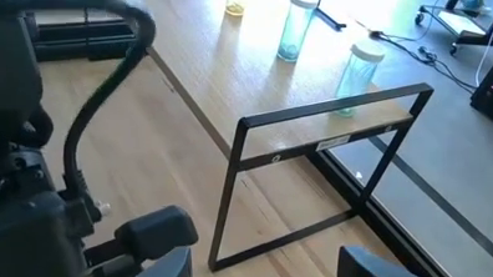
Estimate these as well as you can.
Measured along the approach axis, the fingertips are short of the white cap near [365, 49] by 246 mm.
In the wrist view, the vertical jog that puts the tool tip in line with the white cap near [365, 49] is 50 mm up.
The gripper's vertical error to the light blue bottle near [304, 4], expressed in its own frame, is 88 mm up.
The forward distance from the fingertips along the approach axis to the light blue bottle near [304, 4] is 314 mm.
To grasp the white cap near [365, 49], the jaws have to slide right.
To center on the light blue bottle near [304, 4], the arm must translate right.
